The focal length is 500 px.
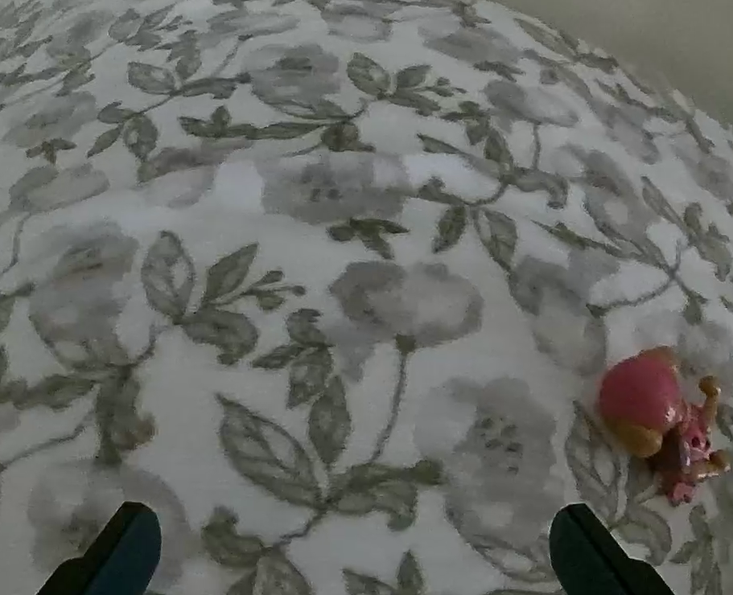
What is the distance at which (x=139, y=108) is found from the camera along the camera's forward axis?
0.276 m

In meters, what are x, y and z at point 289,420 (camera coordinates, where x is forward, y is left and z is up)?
(0.192, 0.031, -0.049)

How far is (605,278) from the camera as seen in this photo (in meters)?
0.233

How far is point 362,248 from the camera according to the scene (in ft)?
0.769

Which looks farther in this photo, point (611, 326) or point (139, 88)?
point (139, 88)

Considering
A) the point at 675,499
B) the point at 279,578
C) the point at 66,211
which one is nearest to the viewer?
the point at 279,578

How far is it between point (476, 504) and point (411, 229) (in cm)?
13.1

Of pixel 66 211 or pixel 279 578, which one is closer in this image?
pixel 279 578

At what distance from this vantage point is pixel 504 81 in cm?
31.8

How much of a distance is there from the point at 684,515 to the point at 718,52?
0.415 m

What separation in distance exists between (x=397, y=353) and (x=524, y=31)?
0.316 m

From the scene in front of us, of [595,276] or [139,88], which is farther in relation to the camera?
[139,88]

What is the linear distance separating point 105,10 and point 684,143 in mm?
494

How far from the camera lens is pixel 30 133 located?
26.3cm

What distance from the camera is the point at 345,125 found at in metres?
0.276

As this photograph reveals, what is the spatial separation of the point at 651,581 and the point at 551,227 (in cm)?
20.3

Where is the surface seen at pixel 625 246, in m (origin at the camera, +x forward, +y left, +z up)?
(0.250, -0.144, 0.033)

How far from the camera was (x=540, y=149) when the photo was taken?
0.932ft

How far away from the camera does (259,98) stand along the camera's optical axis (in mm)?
284

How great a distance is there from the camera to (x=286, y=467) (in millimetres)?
183

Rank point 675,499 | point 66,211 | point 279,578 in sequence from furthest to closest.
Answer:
point 66,211, point 675,499, point 279,578

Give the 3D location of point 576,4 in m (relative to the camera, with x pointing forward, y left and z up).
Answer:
(0.371, -0.192, 0.278)

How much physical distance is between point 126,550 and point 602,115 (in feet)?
1.218
